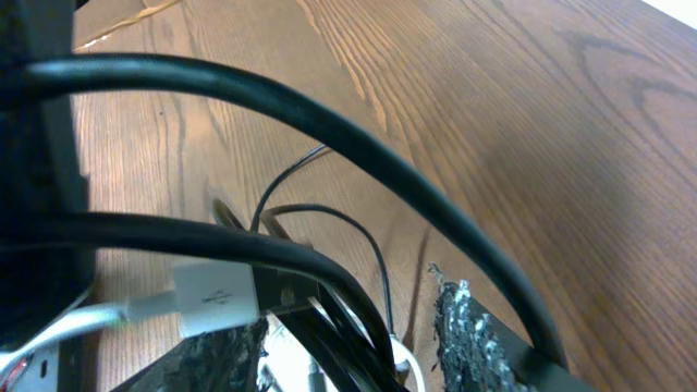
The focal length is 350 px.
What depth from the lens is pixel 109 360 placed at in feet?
1.14

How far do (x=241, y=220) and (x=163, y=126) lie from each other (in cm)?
22.3

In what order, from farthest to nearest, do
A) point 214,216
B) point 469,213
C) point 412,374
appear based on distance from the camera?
1. point 214,216
2. point 469,213
3. point 412,374

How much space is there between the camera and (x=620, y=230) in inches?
11.75

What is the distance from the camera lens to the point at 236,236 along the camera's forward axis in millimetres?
62

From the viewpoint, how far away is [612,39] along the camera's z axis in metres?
0.40

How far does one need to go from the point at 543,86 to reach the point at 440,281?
0.25m

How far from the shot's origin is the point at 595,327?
0.881ft

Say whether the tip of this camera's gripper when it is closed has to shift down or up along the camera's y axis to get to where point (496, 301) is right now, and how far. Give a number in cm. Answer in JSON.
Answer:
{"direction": "down", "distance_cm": 5.4}

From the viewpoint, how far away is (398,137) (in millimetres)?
400

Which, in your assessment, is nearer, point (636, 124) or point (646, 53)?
point (636, 124)

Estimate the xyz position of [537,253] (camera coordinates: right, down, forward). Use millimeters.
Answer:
(167, 51, 305)

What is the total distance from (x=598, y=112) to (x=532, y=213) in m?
0.14

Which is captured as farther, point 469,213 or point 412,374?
point 469,213

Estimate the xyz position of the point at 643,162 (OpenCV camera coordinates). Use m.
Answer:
(0.274, -0.029, 0.322)

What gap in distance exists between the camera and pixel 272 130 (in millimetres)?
452

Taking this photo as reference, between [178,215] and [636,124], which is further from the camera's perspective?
[178,215]

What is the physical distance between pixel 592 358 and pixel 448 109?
0.27 metres

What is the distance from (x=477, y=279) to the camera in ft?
1.00

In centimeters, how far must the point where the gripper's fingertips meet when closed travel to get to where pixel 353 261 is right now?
24.7

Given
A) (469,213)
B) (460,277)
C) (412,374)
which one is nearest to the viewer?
(412,374)

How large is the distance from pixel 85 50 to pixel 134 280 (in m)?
0.54

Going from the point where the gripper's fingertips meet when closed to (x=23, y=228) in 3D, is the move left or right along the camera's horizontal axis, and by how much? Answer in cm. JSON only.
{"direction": "left", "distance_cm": 4.4}

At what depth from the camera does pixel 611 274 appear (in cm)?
28.3

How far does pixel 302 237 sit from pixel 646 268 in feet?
0.98

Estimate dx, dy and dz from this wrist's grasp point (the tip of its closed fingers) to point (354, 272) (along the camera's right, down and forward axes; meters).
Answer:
(0.009, 0.039, 0.239)

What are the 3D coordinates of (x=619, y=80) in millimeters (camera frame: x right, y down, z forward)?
(290, -121, 371)
